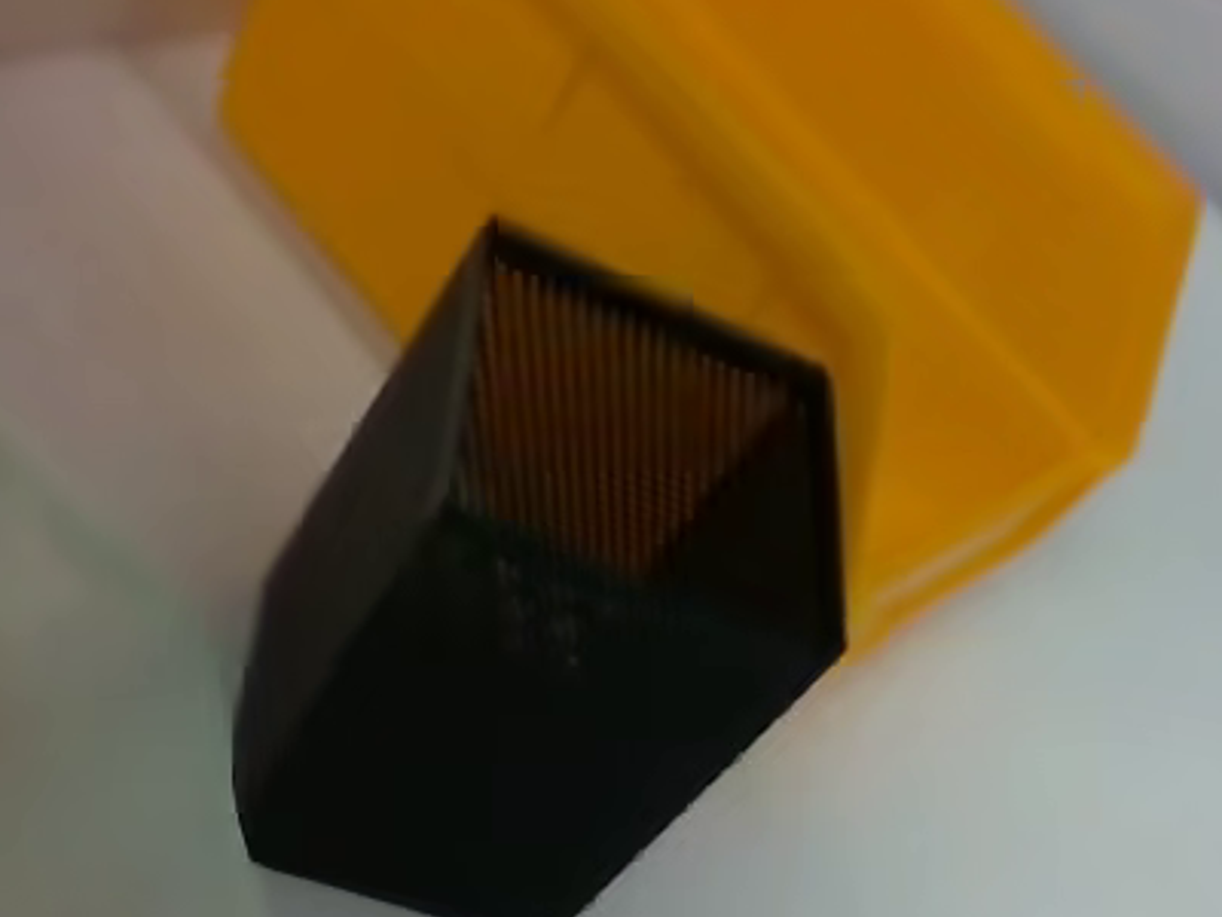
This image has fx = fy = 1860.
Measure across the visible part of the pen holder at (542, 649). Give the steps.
True size ≈ 12.9 cm
Edge pixels: (418, 913), (692, 313)
Size in pixels = √((692 − 418)² + (913 − 313)²) = 660 px
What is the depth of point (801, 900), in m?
0.44
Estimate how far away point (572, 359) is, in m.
0.35
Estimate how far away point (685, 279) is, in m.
0.39
